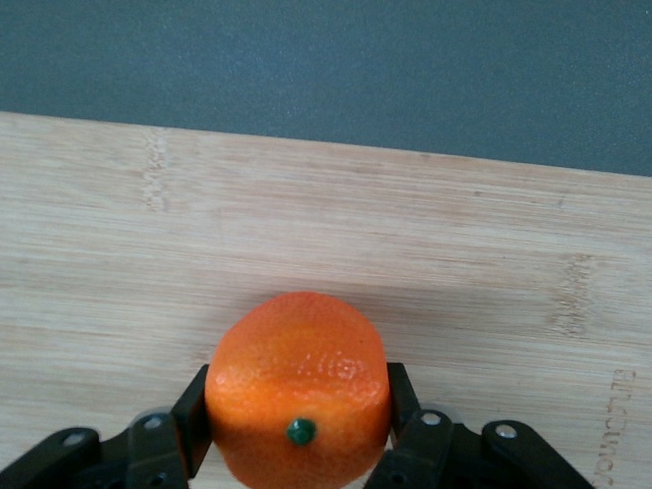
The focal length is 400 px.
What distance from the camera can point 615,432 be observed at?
0.179 m

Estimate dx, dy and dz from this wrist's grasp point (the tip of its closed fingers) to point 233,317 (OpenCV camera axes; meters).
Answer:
(-0.031, -0.032, 0.008)

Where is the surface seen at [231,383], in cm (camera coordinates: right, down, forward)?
(-2.9, 4.0, 11.8)

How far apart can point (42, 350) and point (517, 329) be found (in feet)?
0.693

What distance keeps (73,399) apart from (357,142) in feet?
0.569

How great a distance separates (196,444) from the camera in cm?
12.6

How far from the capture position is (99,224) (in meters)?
0.167

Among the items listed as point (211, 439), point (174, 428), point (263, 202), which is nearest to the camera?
point (174, 428)

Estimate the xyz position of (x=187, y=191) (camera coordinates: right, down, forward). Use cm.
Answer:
(-5.9, -2.4, 16.5)

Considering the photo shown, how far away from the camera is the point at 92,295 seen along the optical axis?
17.2 cm

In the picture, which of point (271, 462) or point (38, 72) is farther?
point (38, 72)

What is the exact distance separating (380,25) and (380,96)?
0.029 m

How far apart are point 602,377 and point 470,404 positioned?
60 millimetres

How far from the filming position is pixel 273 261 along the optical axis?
0.553 ft

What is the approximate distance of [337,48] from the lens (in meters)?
0.168

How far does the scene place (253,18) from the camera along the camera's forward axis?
167 mm

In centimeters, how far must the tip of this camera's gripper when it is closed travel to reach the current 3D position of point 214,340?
4.7

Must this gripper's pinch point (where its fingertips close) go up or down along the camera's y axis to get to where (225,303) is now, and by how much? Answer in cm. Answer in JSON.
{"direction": "up", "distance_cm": 3.9}

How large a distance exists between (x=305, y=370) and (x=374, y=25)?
143 mm

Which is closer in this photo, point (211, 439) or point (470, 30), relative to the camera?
point (211, 439)

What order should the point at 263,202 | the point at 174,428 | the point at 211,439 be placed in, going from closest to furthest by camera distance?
the point at 174,428, the point at 211,439, the point at 263,202

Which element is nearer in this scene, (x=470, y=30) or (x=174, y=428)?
(x=174, y=428)

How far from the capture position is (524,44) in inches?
6.62

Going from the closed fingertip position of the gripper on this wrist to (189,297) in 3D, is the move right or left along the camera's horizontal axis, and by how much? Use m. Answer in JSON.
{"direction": "left", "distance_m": 0.050}

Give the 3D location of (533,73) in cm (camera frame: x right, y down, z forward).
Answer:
(8.9, -7.6, 17.0)

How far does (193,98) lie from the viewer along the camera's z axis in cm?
17.1

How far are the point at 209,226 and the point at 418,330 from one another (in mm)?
100
